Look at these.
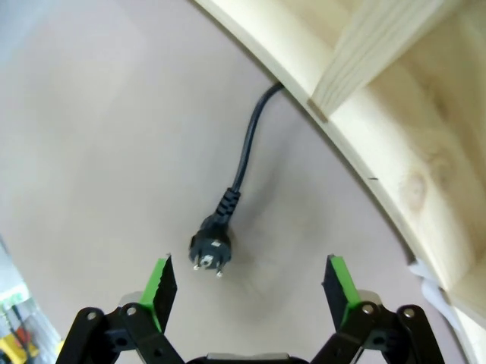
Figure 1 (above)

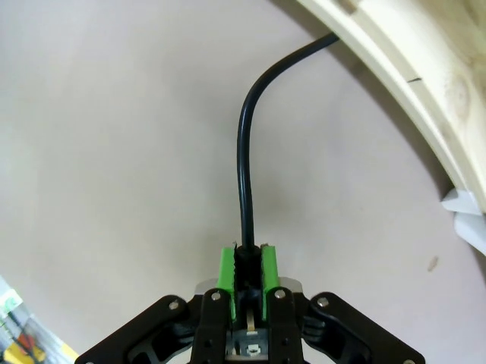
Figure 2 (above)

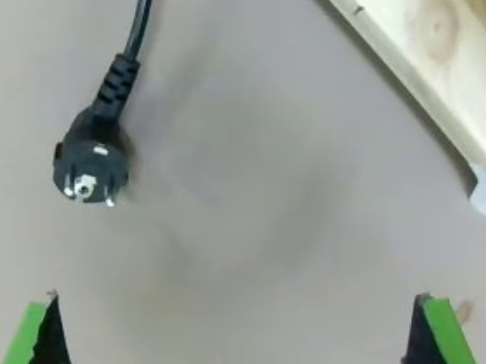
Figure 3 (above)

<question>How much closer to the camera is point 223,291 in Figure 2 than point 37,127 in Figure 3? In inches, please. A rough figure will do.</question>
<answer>8 inches</answer>
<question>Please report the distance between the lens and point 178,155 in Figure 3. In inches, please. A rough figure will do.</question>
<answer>approx. 12 inches</answer>
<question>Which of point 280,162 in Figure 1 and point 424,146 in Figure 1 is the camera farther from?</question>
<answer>point 280,162 in Figure 1</answer>
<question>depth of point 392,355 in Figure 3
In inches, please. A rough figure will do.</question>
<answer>approx. 13 inches</answer>
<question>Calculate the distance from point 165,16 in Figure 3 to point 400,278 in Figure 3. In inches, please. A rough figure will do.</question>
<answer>approx. 7 inches</answer>
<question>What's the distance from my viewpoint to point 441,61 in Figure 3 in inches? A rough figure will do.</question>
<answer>approx. 9 inches</answer>
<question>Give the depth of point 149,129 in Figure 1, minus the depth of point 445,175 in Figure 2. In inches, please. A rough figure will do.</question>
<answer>2 inches</answer>
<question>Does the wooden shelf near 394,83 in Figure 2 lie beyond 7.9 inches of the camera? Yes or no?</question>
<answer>no</answer>
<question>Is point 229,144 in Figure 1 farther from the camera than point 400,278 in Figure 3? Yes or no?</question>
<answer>no</answer>
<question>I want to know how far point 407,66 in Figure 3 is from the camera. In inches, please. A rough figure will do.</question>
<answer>approx. 10 inches</answer>
